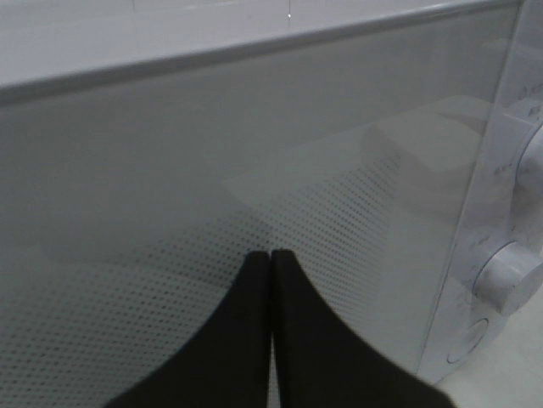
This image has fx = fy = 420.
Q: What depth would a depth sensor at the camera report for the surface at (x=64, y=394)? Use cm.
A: Roughly 11.3 cm.
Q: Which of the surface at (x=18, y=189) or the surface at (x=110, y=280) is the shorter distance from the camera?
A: The surface at (x=18, y=189).
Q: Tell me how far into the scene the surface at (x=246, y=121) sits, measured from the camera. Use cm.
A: Roughly 10.7 cm.
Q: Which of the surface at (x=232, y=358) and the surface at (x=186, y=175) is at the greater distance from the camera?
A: The surface at (x=186, y=175).
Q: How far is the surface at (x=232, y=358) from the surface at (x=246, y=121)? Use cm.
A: Roughly 5.8 cm.
